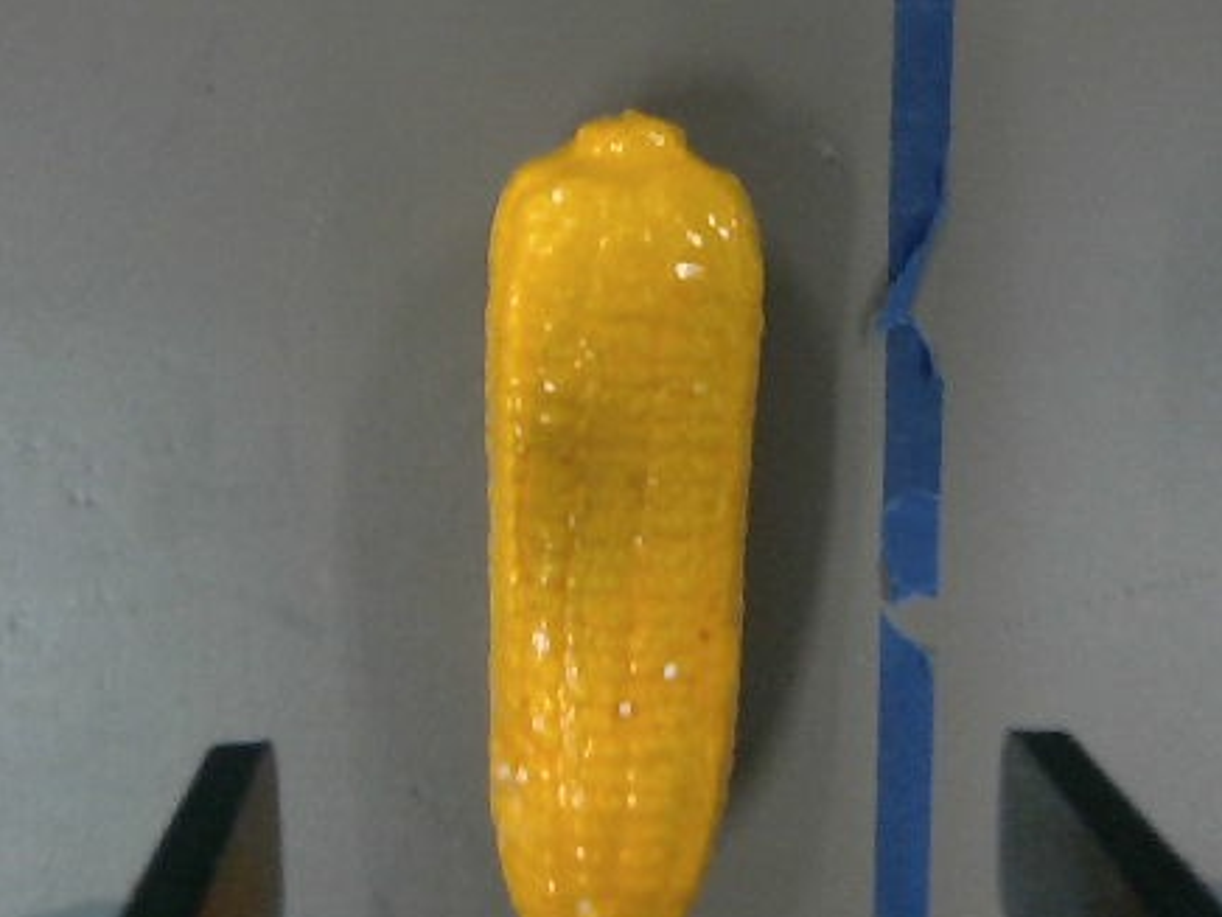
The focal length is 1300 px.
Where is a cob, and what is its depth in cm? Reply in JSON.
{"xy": [623, 587], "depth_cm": 18.5}
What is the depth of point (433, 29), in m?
0.21
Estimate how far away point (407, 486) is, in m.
0.22
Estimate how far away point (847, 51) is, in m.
0.21
